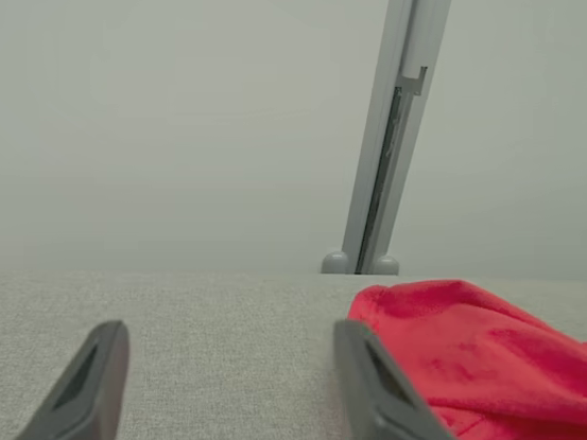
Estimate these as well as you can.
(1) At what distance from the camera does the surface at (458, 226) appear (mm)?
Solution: The surface at (458, 226) sits about 805 mm away.
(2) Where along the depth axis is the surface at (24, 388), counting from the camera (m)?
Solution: I'd say 0.261 m.
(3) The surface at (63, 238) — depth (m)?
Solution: About 0.713 m from the camera.
